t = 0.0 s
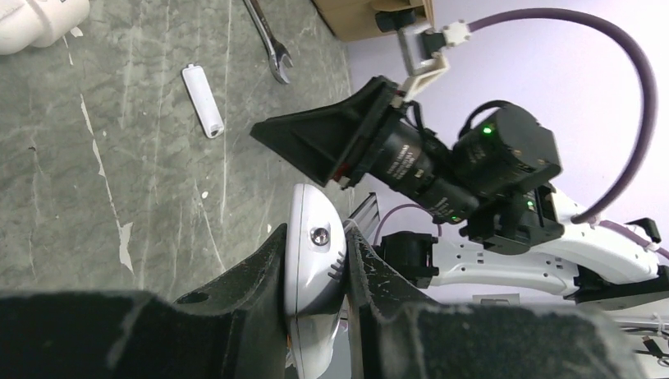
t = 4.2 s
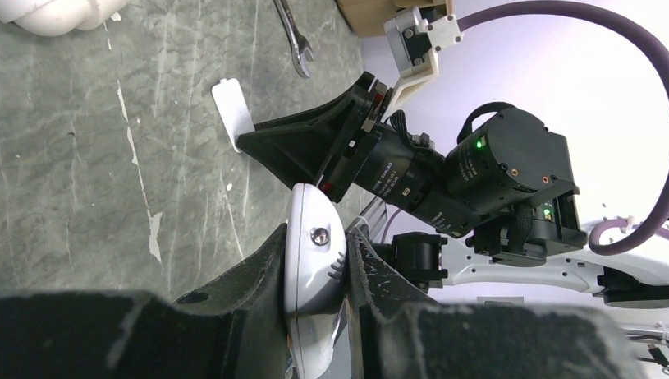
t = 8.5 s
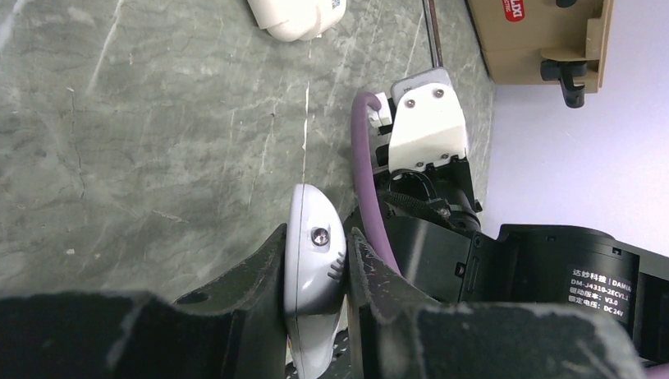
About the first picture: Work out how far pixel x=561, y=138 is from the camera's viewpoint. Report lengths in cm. 66.8
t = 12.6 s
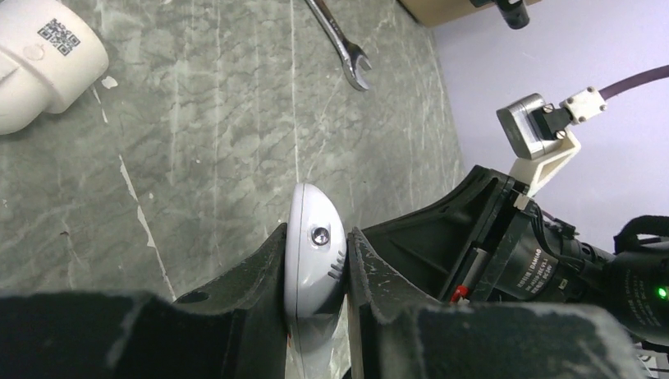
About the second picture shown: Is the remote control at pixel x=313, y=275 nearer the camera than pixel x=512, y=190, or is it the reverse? remote control at pixel x=313, y=275
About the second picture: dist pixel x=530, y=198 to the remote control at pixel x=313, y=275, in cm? 20.4
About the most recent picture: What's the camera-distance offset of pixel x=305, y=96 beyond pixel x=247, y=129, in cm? 5.9
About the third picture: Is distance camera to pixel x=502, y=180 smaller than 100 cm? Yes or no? yes
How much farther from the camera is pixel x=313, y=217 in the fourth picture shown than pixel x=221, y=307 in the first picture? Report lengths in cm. 4.3
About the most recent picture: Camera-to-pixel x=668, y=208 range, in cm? 54.8
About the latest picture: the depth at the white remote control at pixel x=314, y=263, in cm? 10.8
